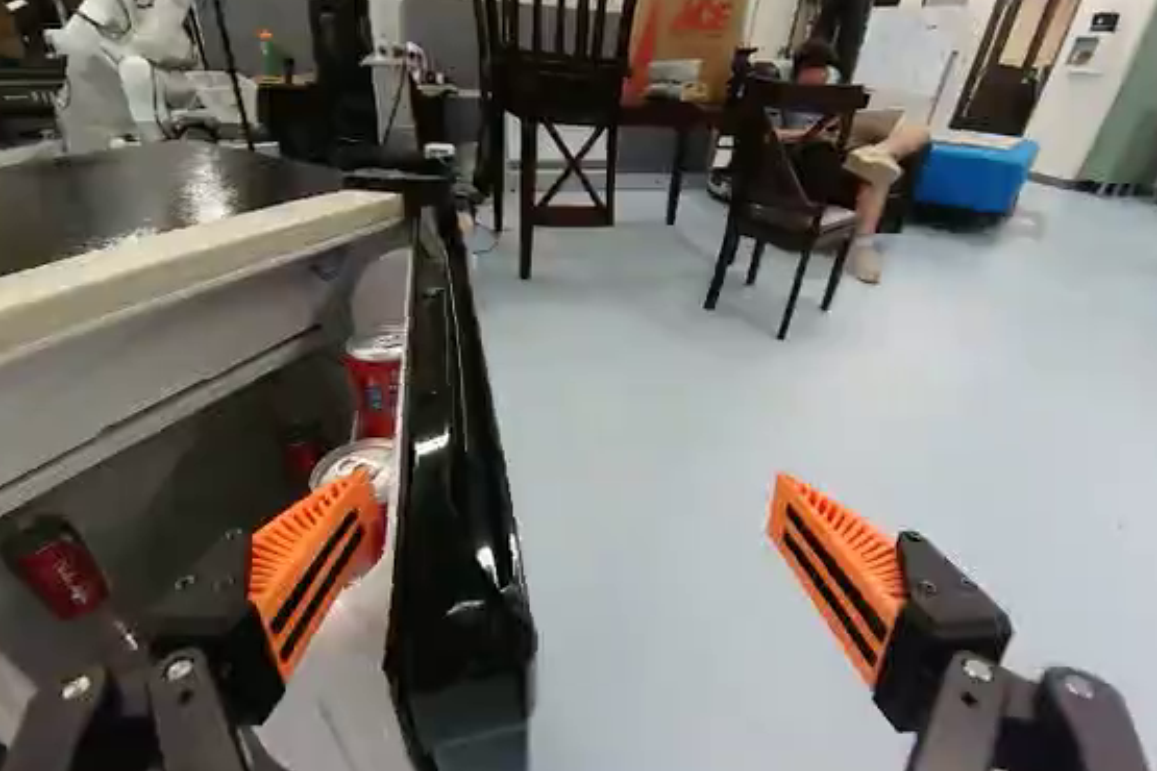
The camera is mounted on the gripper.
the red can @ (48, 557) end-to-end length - 10.9 centimetres.
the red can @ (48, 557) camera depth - 46.4 centimetres.
